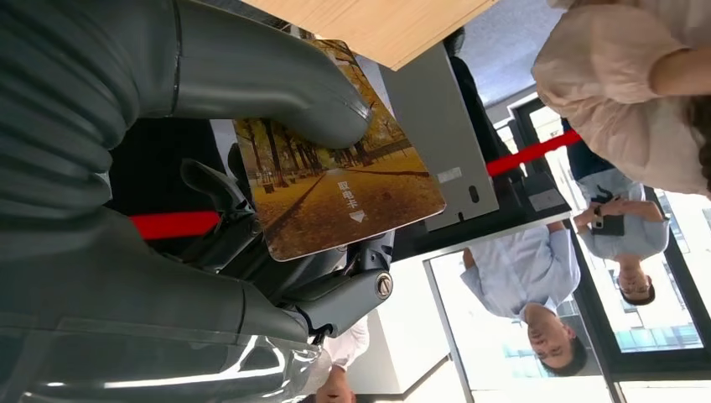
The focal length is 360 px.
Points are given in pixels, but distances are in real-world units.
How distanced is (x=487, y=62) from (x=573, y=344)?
1.738 meters

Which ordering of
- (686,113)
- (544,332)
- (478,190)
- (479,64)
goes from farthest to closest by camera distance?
(479,64) > (544,332) > (478,190) > (686,113)

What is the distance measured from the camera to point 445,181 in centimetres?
100.3

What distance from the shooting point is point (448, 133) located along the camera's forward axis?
3.347 feet

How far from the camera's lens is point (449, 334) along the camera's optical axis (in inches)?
131.87

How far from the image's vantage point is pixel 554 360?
1.499 meters

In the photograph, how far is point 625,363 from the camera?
8.815 feet

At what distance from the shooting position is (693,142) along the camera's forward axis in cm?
57.8

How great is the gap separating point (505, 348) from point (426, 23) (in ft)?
10.733

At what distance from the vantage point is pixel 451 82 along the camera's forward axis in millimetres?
1033

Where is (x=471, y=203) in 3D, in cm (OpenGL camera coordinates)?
(31.1, 0.5, -95.9)

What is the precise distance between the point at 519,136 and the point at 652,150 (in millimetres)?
2714

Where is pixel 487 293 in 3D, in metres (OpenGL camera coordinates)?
(0.630, -0.415, -1.705)

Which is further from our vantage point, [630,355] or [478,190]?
[630,355]

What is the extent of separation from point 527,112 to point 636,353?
6.698 feet

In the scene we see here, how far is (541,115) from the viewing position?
9.984 feet

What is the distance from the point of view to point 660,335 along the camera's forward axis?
2.595 meters

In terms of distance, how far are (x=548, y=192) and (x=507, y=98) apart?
2.391 meters

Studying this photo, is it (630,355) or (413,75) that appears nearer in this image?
(413,75)

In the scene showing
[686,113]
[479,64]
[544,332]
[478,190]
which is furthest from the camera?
[479,64]

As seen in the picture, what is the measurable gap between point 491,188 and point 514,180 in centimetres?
15.3

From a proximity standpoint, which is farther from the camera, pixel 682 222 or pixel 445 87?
pixel 682 222

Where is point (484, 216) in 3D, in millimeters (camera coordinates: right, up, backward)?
(338, -27, -939)
